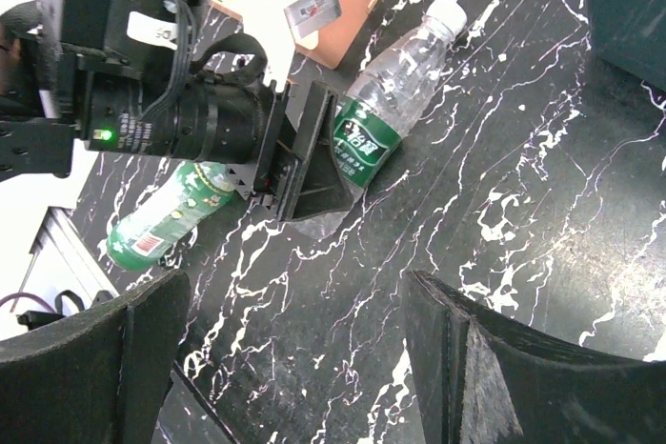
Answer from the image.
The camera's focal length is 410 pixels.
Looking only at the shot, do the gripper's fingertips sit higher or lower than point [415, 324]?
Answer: The gripper's fingertips are higher in the shot.
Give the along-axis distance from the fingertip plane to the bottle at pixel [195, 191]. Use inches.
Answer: 9.0 inches in the pointing direction.
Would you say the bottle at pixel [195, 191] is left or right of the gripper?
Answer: I'd say left.
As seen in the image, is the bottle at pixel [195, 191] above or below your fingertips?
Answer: In the image, the bottle at pixel [195, 191] is above the fingertips.
